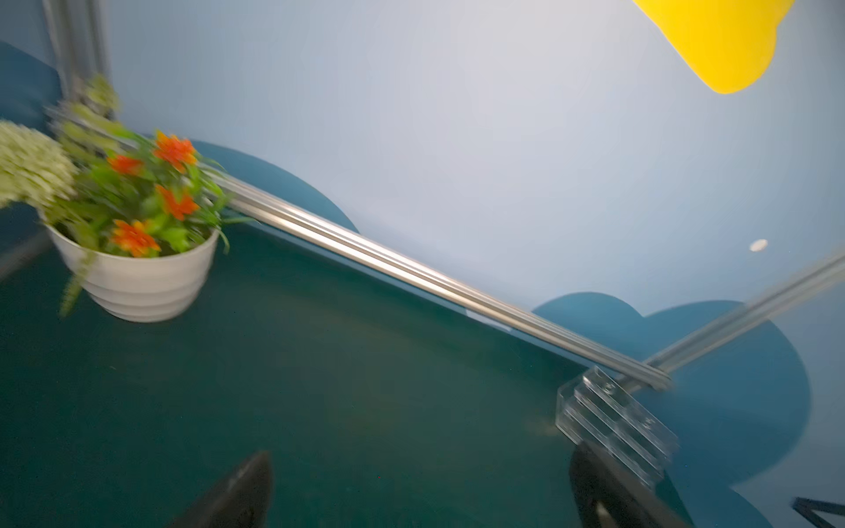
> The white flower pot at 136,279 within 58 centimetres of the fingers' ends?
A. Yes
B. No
A
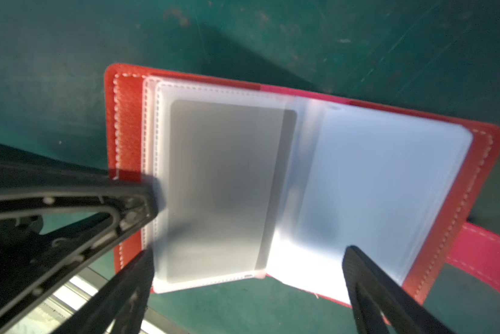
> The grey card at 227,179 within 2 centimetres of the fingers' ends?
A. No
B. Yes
A
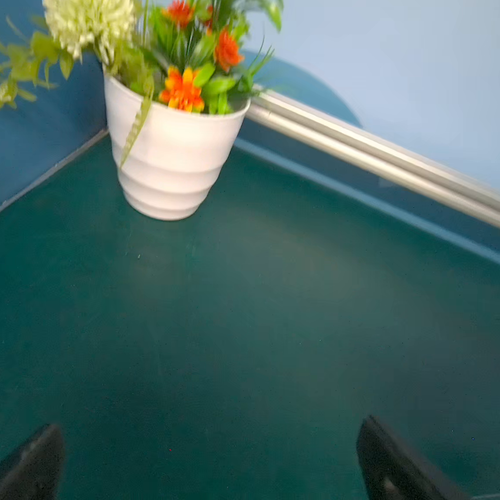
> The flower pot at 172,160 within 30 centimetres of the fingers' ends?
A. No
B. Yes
B
